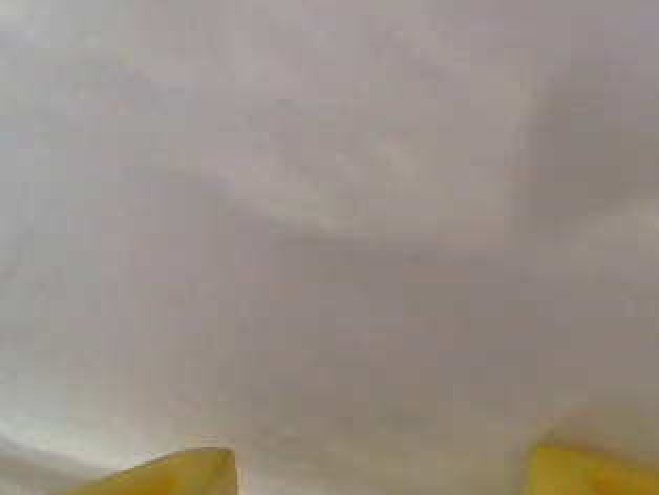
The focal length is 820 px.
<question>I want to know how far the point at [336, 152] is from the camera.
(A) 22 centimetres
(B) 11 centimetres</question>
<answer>(B)</answer>
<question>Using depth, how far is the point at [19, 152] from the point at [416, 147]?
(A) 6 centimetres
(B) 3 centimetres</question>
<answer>(A)</answer>
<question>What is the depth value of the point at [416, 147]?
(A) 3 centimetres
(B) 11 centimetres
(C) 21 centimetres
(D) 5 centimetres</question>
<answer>(B)</answer>
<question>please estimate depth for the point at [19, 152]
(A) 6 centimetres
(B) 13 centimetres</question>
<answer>(B)</answer>
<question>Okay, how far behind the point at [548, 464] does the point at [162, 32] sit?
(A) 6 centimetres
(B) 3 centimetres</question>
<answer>(B)</answer>
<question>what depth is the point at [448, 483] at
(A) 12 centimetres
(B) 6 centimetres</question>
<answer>(A)</answer>
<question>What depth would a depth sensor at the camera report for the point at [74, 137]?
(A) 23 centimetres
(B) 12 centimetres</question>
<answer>(B)</answer>
